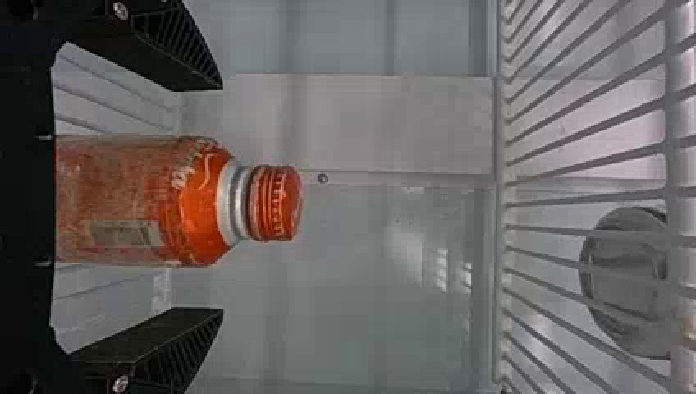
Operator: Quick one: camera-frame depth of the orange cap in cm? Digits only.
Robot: 15.8
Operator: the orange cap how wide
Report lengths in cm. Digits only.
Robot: 2.5
